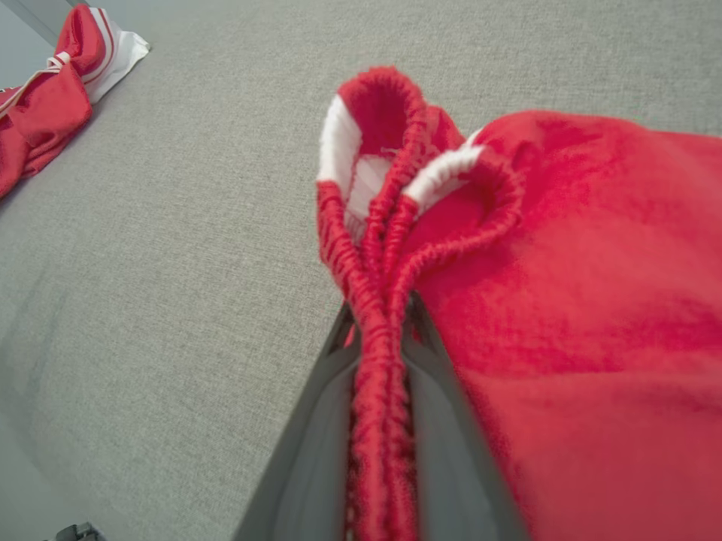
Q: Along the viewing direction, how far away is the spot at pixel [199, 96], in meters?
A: 0.303 m
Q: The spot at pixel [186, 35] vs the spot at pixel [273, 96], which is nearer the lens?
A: the spot at pixel [273, 96]
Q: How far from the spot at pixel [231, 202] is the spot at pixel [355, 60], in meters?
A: 0.125 m
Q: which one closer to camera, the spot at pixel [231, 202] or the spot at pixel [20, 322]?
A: the spot at pixel [231, 202]
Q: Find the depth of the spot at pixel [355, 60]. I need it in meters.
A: 0.246 m
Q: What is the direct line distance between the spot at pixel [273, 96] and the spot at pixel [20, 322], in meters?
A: 0.269 m
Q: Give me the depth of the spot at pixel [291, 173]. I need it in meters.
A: 0.223 m
